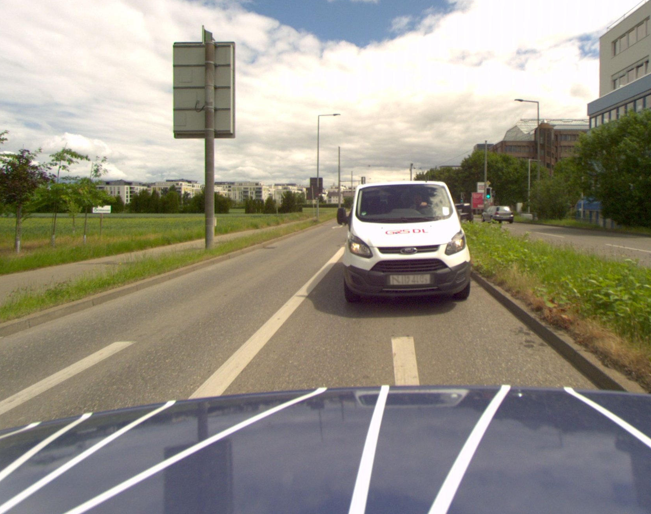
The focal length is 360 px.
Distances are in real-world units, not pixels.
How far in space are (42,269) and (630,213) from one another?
24881 millimetres

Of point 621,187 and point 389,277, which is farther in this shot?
point 621,187

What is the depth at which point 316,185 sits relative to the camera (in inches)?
1343

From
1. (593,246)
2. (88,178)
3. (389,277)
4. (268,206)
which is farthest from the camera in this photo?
(268,206)

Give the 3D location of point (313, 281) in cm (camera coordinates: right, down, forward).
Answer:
(-17, 51, 830)

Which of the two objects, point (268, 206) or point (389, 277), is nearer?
point (389, 277)

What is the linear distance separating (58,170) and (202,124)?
12.7m

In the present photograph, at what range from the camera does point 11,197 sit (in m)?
18.2

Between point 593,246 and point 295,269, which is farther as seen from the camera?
point 593,246

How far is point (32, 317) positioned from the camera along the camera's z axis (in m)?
6.15

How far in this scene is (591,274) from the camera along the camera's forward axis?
5114 mm

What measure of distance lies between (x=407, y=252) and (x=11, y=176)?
20576 mm

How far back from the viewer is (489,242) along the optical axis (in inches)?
350

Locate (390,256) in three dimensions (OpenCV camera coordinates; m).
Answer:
(0.92, -0.01, 4.81)

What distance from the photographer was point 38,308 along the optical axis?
6652mm

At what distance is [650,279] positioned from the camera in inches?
171

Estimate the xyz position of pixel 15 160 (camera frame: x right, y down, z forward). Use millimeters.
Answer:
(-15869, -5251, 21295)

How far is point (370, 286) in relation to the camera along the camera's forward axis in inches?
190

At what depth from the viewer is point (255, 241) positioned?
14577 millimetres

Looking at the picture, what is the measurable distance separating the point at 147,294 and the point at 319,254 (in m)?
5.73

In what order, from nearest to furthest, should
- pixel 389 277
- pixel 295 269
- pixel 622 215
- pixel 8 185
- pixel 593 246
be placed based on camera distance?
pixel 389 277 < pixel 295 269 < pixel 593 246 < pixel 622 215 < pixel 8 185

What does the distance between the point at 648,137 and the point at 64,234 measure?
35.3 metres

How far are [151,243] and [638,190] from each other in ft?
79.3
